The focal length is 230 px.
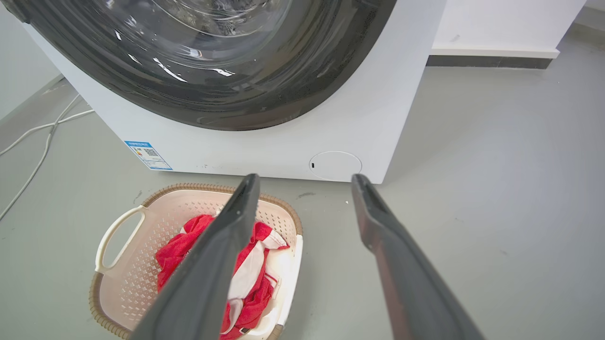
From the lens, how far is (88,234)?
1.940 feet

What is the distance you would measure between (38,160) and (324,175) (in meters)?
1.016

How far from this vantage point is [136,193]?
2.162 ft

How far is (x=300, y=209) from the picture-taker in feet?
1.884

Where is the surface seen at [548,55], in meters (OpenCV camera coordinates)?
(0.950, -0.419, 0.833)

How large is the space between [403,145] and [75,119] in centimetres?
125.8

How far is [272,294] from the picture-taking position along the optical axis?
0.446m

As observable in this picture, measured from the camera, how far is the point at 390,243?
2.99 inches

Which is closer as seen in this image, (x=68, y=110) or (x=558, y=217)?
(x=558, y=217)

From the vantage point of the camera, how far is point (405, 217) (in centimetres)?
53.8

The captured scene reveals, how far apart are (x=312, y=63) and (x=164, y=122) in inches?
14.01

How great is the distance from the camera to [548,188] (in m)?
0.545

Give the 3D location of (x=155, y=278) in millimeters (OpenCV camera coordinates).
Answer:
(-285, 225, 457)

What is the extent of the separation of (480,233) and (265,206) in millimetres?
472

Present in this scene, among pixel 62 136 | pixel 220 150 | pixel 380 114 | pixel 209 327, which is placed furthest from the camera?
pixel 62 136

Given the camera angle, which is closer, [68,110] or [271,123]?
[271,123]

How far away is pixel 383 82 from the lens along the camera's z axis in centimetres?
35.0

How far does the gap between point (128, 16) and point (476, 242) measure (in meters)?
0.754

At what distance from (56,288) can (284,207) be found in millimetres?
583

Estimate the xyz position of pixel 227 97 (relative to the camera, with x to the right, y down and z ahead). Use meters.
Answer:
(-0.115, -0.109, 0.375)

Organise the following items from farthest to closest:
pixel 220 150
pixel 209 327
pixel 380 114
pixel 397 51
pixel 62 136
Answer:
1. pixel 62 136
2. pixel 220 150
3. pixel 380 114
4. pixel 397 51
5. pixel 209 327

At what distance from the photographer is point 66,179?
72.6 cm

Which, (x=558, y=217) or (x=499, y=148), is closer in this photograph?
(x=558, y=217)
